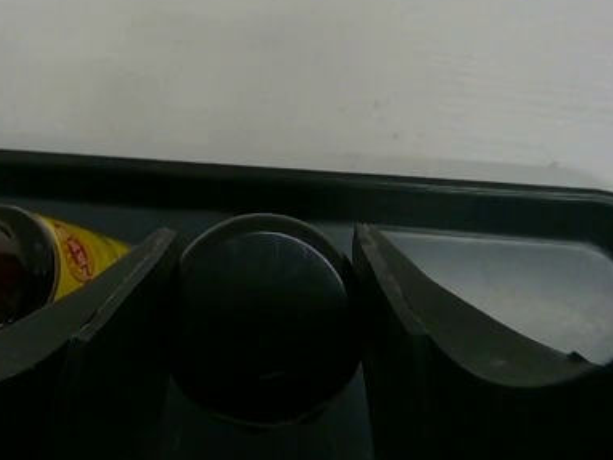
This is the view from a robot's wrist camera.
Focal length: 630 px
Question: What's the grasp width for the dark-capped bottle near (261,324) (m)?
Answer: 0.036 meters

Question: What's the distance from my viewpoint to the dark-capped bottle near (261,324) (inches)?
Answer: 4.6 inches

